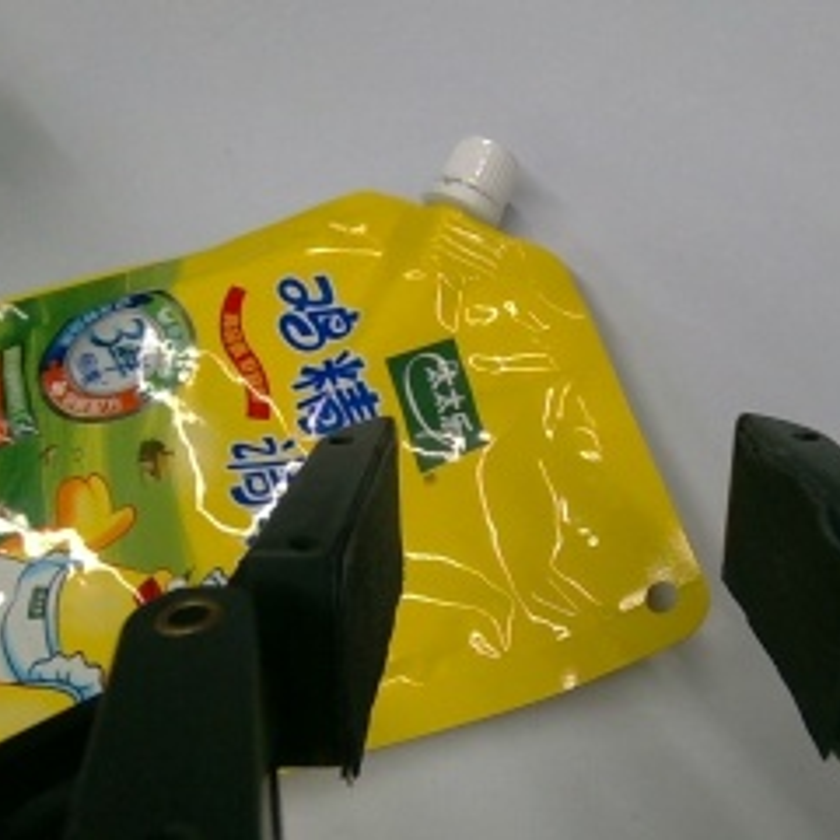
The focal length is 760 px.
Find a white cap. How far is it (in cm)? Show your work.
Position in the image: (477, 180)
Edges: (462, 209), (487, 140)
Size in the image = √((487 - 462)² + (209 - 140)²) = 73 px
True size ≈ 2.0 cm
Depth = focal length × true size / size in the image = 760 × 2.0 / 73 = 20.8 cm
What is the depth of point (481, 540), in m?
0.177
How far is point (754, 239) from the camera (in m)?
0.206
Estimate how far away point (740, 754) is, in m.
0.159
